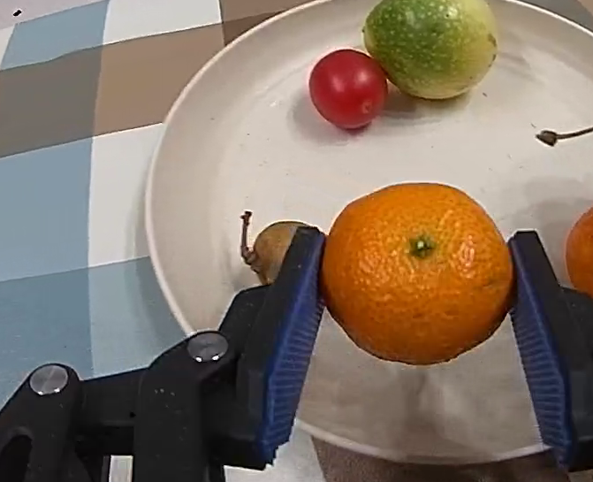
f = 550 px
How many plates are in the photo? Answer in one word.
One
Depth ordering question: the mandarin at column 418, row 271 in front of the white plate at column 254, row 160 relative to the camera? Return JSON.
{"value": true}
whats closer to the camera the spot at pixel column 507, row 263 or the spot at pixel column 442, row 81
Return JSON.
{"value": "spot at pixel column 507, row 263"}
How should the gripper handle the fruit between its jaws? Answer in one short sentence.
Hold it firmly enough not to drop it, but gently enough not to crush or bruise it.
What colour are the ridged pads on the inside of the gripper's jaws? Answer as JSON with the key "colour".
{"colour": "blue"}
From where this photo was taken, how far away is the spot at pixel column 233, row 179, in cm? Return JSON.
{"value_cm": 23.0}
